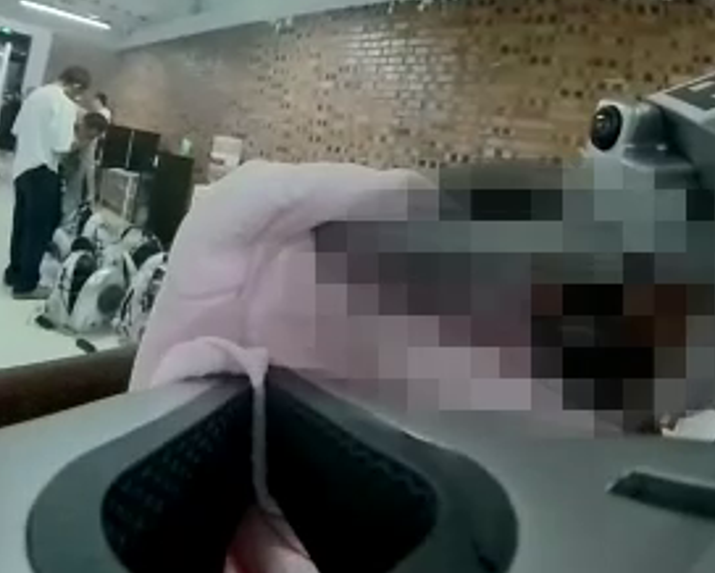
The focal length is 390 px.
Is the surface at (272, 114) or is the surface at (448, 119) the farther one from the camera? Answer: The surface at (272, 114)
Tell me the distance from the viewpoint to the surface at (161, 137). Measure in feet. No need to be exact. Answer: 13 feet
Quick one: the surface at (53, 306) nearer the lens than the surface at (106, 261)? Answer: Yes
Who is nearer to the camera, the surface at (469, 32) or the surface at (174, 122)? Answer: The surface at (469, 32)
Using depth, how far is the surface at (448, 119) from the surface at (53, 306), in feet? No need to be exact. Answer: 8 feet
